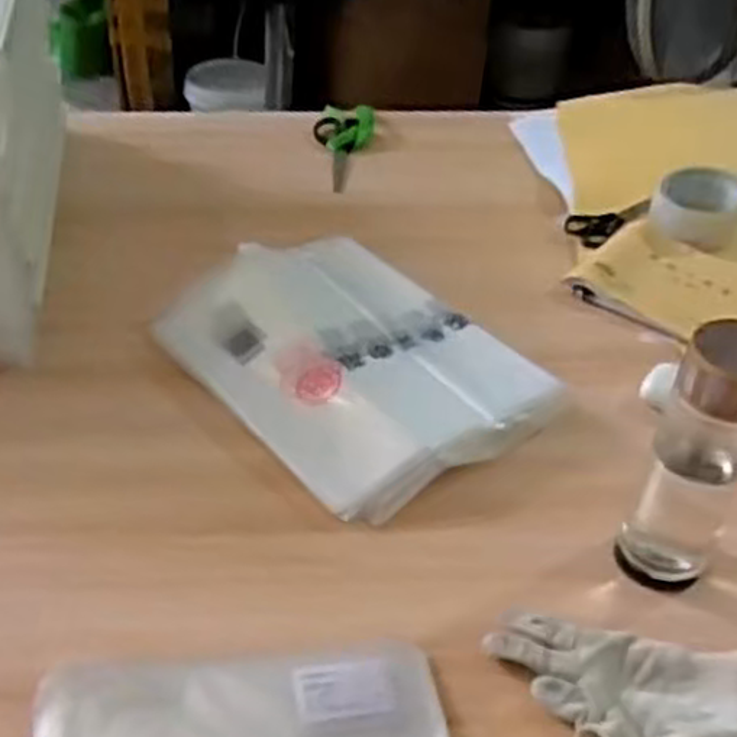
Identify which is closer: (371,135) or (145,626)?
(145,626)

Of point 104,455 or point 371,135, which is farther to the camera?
point 371,135

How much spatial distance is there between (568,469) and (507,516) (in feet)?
0.240

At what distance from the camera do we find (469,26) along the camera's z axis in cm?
279.0

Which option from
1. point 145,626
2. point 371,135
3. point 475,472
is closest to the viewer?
point 145,626

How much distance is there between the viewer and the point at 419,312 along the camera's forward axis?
3.020ft

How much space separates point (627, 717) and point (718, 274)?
540 millimetres

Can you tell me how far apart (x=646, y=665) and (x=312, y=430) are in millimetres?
314

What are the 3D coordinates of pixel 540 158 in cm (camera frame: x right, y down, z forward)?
(19.4, -23.1, 121.4)

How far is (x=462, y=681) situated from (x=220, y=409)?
324 mm

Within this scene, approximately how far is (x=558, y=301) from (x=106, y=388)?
1.454 feet

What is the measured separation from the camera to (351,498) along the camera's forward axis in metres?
0.749

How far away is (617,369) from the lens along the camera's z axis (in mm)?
911

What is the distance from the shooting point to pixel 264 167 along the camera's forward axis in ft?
3.847

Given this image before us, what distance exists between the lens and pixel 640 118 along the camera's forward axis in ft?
4.254

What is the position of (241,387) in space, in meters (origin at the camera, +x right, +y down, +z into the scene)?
(-0.109, 0.018, 0.843)

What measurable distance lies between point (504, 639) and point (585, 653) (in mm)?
53

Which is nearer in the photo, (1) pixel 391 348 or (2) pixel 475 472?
(2) pixel 475 472

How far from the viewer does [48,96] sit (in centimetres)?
109.9

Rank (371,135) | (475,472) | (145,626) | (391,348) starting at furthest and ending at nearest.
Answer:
(371,135), (391,348), (475,472), (145,626)

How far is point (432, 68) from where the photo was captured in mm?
2821

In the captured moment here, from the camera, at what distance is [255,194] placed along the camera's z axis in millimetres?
1126

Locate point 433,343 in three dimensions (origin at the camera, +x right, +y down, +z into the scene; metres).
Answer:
(0.055, -0.018, 0.880)
